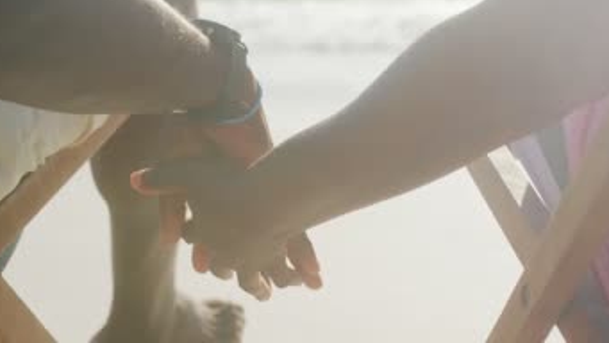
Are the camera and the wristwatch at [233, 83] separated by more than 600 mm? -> yep
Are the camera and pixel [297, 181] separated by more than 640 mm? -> yep
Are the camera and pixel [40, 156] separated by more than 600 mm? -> yep
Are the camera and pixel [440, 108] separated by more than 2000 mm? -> nope
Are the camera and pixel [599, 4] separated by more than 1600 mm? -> nope
